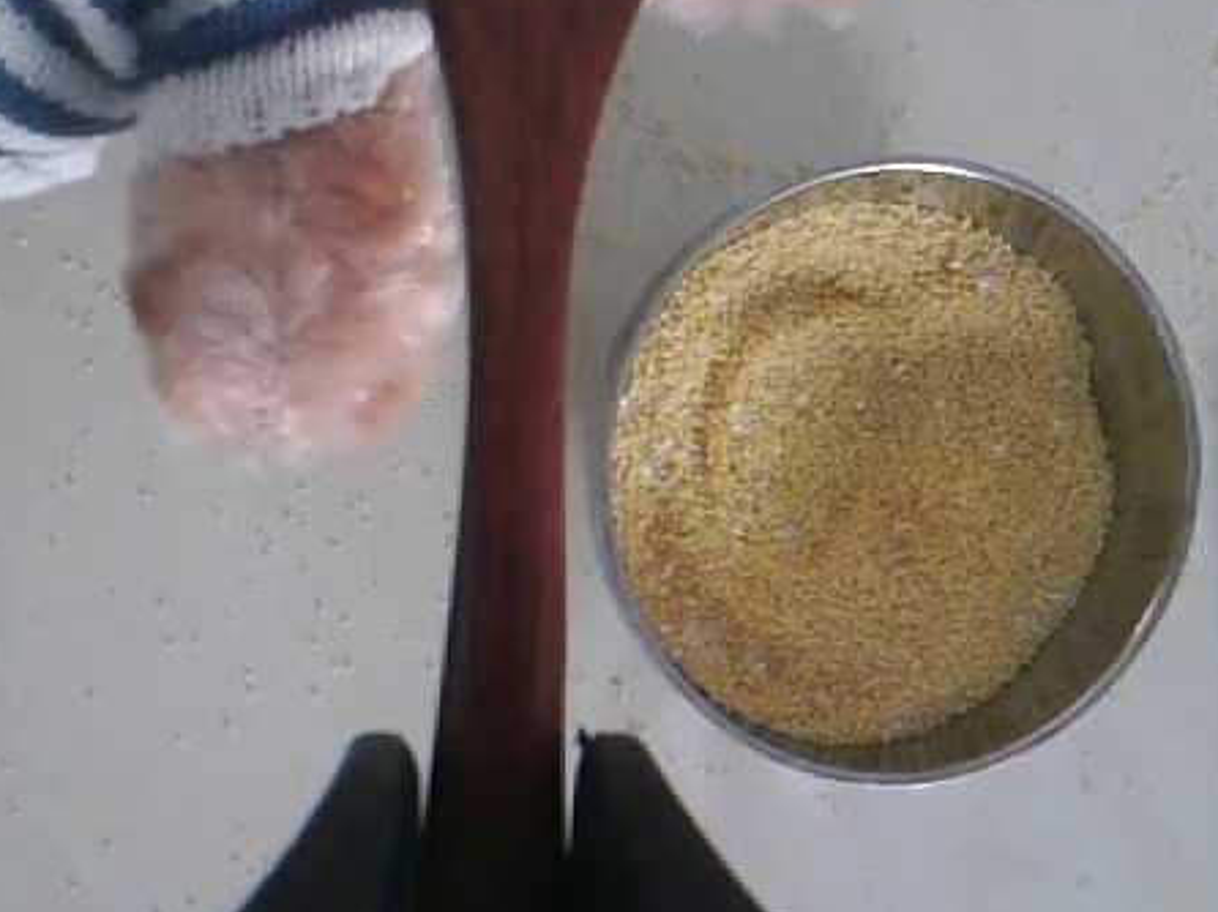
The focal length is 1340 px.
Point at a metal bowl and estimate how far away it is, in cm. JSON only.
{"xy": [1137, 356], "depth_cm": 31.6}
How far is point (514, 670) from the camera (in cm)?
10.6
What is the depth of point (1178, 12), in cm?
37.6
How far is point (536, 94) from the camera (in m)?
0.12
